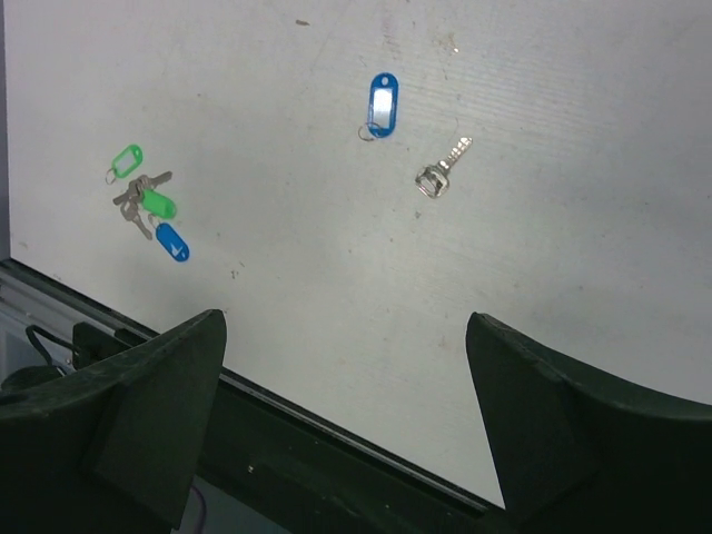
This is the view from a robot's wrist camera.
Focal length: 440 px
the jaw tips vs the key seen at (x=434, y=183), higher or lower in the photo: lower
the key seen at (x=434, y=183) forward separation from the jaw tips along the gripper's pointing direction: 18.7 centimetres
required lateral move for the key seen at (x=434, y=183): right
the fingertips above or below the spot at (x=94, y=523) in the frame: above
